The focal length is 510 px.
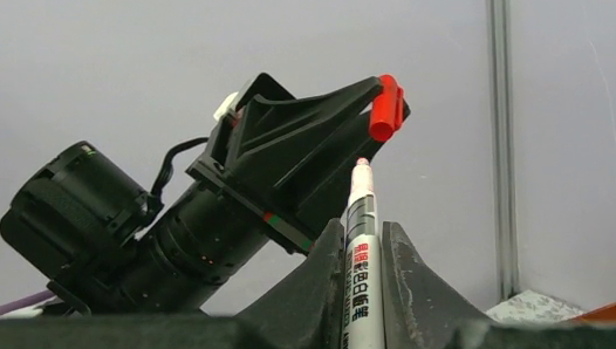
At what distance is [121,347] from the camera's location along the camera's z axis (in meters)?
0.035

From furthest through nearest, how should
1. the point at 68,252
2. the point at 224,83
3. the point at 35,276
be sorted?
1. the point at 224,83
2. the point at 35,276
3. the point at 68,252

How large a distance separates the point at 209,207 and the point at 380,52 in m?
0.574

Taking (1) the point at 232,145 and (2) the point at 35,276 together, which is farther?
(2) the point at 35,276

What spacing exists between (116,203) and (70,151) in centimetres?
3.9

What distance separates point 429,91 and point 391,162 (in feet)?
0.458

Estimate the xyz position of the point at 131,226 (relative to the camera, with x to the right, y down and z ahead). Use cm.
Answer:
(-10.2, 3.0, 31.0)

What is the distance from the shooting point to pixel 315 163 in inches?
9.85

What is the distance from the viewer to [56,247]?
30.1 cm

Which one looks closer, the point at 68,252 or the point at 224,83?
the point at 68,252

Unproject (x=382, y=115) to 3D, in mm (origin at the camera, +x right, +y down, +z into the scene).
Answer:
(32, -25, 216)

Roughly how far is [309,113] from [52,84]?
44.8 cm

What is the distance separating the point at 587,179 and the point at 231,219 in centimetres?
73.4

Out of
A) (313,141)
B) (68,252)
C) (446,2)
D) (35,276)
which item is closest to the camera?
(313,141)

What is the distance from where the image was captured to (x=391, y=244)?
0.120 m

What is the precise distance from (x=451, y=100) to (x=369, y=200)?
2.508 ft

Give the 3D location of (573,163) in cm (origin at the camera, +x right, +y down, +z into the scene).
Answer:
(45.7, -1.9, 82.4)

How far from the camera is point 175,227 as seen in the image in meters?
0.299

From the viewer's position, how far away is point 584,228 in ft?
2.726

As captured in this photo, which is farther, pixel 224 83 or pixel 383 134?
pixel 224 83

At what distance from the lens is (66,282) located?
308mm

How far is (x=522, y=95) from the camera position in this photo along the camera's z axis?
0.888 meters

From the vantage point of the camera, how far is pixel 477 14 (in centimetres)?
87.8
